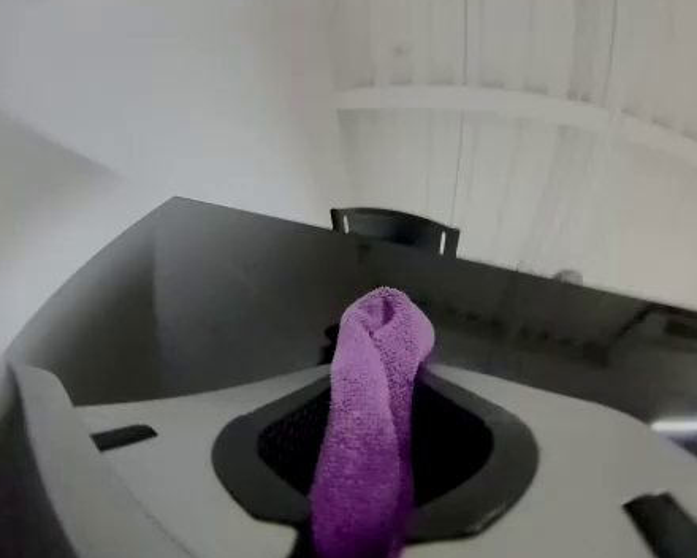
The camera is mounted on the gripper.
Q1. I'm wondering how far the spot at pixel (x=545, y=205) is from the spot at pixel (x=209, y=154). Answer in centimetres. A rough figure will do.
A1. 176

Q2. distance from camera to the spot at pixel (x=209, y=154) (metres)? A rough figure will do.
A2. 0.76

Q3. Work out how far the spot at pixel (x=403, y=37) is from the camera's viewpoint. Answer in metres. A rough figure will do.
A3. 0.87

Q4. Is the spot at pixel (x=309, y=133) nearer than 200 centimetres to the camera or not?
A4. Yes.

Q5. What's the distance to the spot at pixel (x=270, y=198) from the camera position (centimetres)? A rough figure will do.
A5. 108

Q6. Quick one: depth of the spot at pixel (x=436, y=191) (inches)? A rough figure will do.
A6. 56

